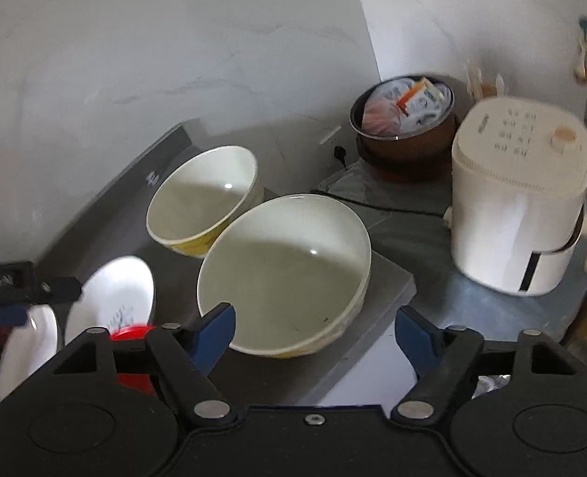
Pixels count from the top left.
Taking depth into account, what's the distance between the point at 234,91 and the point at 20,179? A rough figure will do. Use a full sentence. Going straight from the point at 234,91 to the point at 20,179 covers 0.45 m.
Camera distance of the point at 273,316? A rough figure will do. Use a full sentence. The point at 273,316 sits 0.32 m from the camera.
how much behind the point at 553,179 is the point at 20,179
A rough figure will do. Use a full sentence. The depth gap between the point at 553,179 and the farther point at 20,179 is 0.14 m.
